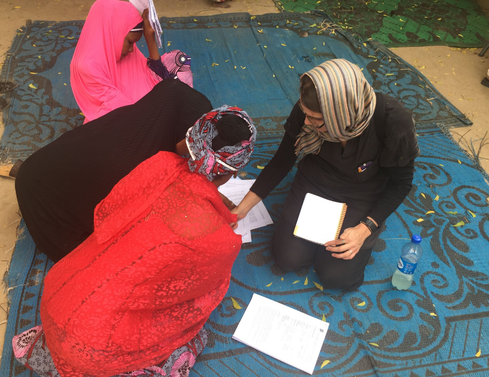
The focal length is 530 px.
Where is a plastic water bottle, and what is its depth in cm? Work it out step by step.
Position in the image: (407, 263)
Endpoints: (398, 289), (417, 234)
Span in pixels = √((417 − 398)² + (289 − 234)²) = 58 px
Physical span ≈ 19.7 cm
Depth = focal length × physical span / span in pixels = 530 × 19.7 / 58 = 180.0 cm
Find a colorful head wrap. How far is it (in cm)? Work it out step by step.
Position in the image: (337, 104)
Endpoints: (316, 153), (354, 64)
Span in pixels = √((354 − 316)² + (153 − 64)²) = 97 px
Physical span ≈ 27.1 cm
Depth = focal length × physical span / span in pixels = 530 × 27.1 / 97 = 148.1 cm
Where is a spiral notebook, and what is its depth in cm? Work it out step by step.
Position in the image: (319, 220)
Endpoints: (295, 236), (343, 203)
Span in pixels = √((343 − 295)² + (236 − 203)²) = 58 px
Physical span ≈ 19.1 cm
Depth = focal length × physical span / span in pixels = 530 × 19.1 / 58 = 174.5 cm
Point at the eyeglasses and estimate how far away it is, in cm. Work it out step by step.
Position in the image: (312, 118)
Endpoints: (297, 103), (322, 126)
Span in pixels = √((322 − 297)² + (126 − 103)²) = 34 px
Physical span ≈ 9.9 cm
Depth = focal length × physical span / span in pixels = 530 × 9.9 / 34 = 154.3 cm
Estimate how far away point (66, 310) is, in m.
1.285
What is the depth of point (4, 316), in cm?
169.9
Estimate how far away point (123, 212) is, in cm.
132.6
